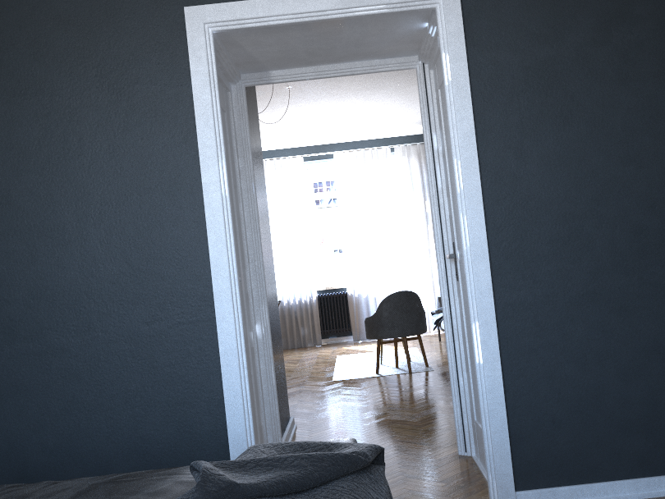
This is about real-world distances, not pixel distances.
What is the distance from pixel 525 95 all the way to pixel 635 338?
3.73 feet

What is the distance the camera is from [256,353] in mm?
3962

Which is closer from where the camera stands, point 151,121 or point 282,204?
point 151,121

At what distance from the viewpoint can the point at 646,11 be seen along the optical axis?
3.09 metres

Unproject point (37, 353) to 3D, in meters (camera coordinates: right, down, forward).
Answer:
(-1.25, 0.44, 3.13)

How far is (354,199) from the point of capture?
10573mm

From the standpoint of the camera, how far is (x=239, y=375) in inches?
121

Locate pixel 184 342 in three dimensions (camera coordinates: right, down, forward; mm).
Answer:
(-630, 397, 3117)

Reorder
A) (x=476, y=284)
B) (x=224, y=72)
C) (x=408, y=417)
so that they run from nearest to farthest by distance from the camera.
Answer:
1. (x=476, y=284)
2. (x=224, y=72)
3. (x=408, y=417)

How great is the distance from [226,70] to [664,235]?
7.40 ft

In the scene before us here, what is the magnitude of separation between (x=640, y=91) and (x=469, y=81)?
2.43 feet

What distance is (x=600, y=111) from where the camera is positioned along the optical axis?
309 centimetres

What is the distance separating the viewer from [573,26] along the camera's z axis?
310 cm

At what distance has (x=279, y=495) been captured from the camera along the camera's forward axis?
1.61m

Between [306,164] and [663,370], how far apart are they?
27.8 ft

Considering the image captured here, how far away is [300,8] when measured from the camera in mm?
3103

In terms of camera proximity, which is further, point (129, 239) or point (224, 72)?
point (224, 72)

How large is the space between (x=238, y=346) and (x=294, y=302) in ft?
24.7

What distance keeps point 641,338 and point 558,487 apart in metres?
0.72

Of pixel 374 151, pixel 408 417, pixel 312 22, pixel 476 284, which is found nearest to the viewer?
pixel 476 284

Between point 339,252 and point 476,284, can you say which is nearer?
point 476,284

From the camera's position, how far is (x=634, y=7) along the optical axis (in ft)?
10.2

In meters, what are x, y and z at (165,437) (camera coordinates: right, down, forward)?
(-0.71, 0.80, 3.11)
